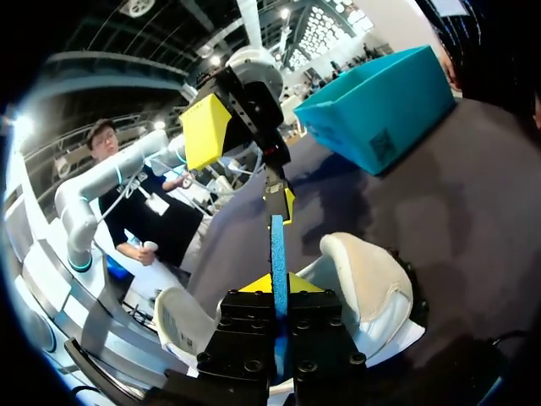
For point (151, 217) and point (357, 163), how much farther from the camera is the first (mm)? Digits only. 450
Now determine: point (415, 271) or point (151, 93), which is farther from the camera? point (151, 93)
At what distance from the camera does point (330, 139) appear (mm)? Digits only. 374
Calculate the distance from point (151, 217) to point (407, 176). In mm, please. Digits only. 1046
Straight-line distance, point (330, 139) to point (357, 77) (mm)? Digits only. 341
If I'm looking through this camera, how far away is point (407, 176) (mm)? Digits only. 217
